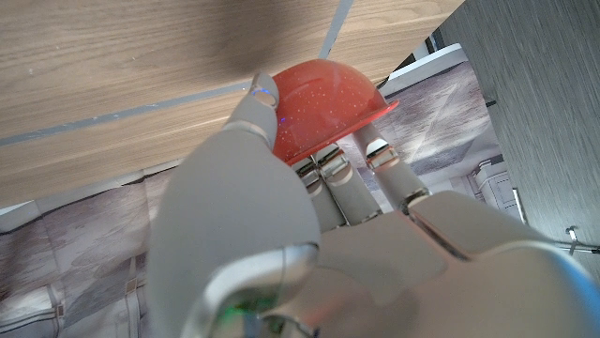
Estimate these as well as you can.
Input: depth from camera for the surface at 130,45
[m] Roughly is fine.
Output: 0.20 m
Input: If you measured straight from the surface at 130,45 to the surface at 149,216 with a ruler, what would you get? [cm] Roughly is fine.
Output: 40 cm
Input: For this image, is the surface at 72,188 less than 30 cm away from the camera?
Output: No
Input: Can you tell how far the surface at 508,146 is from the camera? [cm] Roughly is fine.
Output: 134 cm
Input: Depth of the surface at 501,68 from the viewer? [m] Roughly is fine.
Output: 1.27 m
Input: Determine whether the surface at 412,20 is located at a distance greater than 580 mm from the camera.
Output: No
